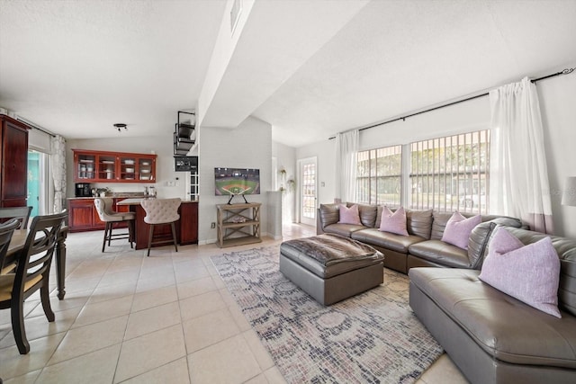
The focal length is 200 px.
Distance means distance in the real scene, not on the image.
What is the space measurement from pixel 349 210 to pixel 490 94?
2.58m

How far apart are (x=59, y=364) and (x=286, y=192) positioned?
223 inches

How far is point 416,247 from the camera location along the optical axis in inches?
104

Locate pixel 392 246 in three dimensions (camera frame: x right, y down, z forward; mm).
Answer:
(1476, 773, 2865)

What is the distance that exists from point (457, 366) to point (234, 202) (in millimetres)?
4032

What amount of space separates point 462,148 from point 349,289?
111 inches

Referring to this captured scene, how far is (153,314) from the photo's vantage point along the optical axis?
6.18ft

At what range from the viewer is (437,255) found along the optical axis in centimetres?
240

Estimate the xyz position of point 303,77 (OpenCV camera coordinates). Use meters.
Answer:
(0.24, -1.72, 3.06)

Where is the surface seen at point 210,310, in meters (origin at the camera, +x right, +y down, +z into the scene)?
(-0.75, 1.14, 1.95)

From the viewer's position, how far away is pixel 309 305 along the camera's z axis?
202 cm

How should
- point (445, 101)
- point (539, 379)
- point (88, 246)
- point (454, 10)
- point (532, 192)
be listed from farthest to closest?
1. point (88, 246)
2. point (445, 101)
3. point (532, 192)
4. point (454, 10)
5. point (539, 379)

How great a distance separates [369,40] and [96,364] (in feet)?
11.8

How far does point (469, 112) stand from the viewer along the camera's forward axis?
9.81 ft

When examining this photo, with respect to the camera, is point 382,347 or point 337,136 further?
point 337,136

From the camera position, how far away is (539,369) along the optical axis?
3.34 ft

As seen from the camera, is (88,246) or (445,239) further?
(88,246)

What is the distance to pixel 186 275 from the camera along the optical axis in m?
2.72

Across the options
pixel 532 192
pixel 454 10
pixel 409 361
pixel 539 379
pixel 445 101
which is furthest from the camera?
pixel 445 101

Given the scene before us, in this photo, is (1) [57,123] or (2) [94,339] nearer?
(2) [94,339]

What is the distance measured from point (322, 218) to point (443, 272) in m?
2.49

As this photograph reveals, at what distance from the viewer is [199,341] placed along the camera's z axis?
61.4 inches

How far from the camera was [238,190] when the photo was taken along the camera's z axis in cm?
445
